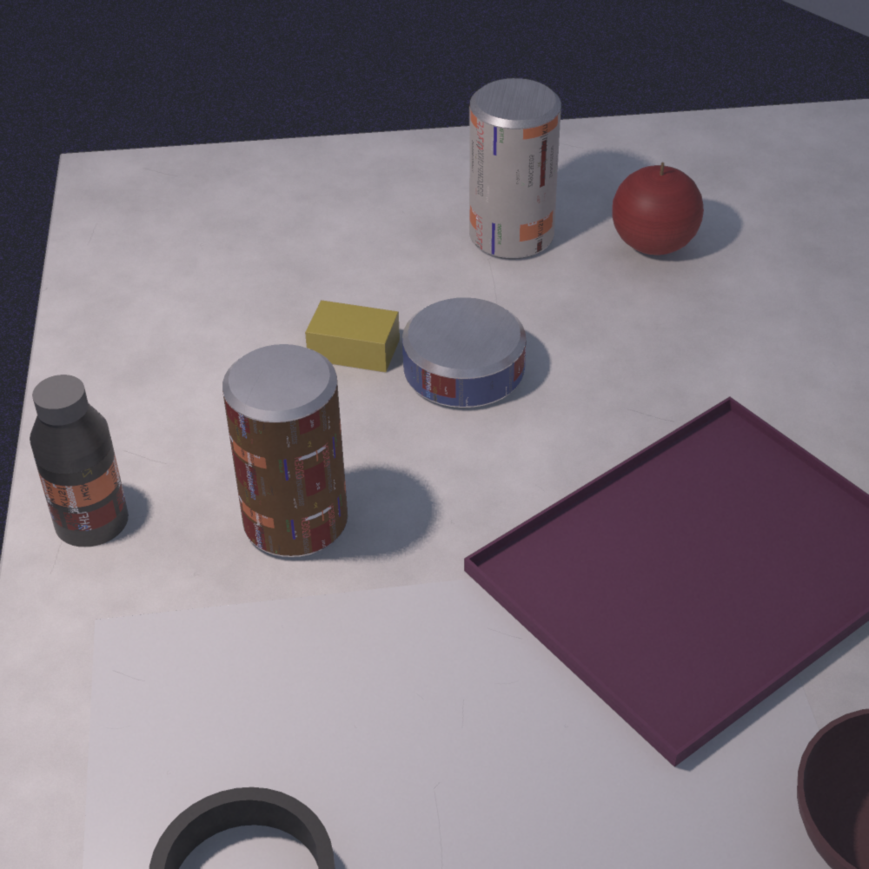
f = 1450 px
Prompt: how far away is the block near column 354, row 334 from the camera in this shot
(A) 186.7 centimetres
(B) 346.5 centimetres
(C) 643.0 centimetres
(D) 100.6 centimetres
Response: D

Prompt: What's the z-distance of the point at column 628, row 205 from the camera?
(A) 107.7 centimetres
(B) 59.1 centimetres
Response: A

Prompt: What's the depth of the can near column 287, row 448 in this frame?
(A) 126.8 centimetres
(B) 34.9 centimetres
(C) 82.5 centimetres
(D) 53.6 centimetres
Response: C

